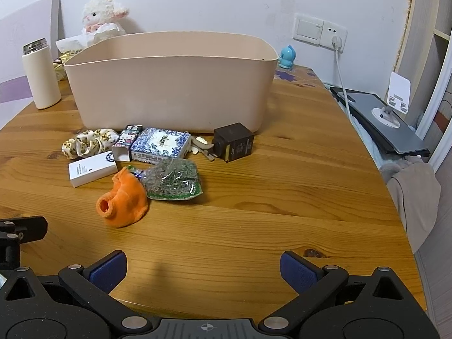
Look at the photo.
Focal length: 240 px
<question>Suppose a depth-based mist overlay is applied to the picture. Which of the blue figurine or the dark cube seen at 232,142 would be hidden less by the mist?</question>
<answer>the dark cube</answer>
<question>Using a camera frame where z increases straight out from the lens, is the z value of the dark cube seen at 232,142 smaller than that of the blue figurine?</question>
<answer>yes</answer>
